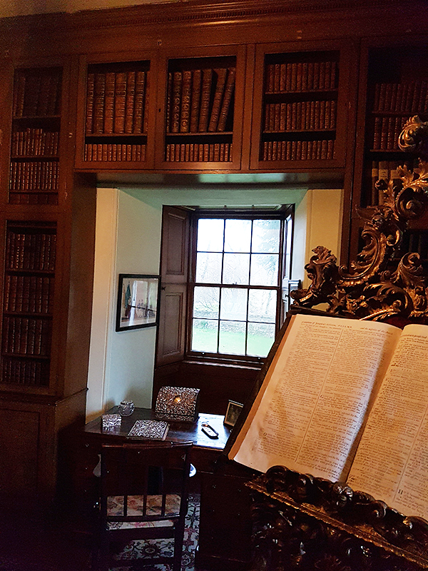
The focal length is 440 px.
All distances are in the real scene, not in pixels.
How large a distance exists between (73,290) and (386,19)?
2496 mm

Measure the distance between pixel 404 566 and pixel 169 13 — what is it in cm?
292

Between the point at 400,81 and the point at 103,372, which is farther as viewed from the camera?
the point at 103,372

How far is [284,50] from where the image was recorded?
2549 millimetres

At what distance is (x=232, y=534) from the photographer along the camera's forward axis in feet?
8.49

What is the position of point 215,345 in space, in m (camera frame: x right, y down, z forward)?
(0.02, 0.62, 4.52)

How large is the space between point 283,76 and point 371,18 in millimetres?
550

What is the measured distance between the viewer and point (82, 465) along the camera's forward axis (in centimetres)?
289

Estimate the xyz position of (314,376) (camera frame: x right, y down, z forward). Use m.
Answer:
(0.28, 0.26, 1.25)

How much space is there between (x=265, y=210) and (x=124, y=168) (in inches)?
74.6

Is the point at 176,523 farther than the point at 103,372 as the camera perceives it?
No

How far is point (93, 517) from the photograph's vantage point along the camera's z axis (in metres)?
2.88

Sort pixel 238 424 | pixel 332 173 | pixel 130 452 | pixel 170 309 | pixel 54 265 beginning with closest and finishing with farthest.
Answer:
pixel 238 424
pixel 130 452
pixel 332 173
pixel 54 265
pixel 170 309

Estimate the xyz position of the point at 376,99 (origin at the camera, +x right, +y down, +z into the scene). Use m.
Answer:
(0.93, -1.06, 2.51)

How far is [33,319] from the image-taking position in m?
3.07

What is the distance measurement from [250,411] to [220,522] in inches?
65.5

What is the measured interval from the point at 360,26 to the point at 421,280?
1.79 metres

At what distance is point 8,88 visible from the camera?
2.99 metres

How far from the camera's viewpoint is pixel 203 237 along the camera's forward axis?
15.0 ft

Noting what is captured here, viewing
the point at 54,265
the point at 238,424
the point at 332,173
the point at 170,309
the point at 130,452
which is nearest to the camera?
the point at 238,424

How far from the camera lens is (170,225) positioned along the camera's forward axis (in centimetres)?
421

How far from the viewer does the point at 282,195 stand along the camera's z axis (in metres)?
3.25

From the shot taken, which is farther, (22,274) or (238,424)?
(22,274)
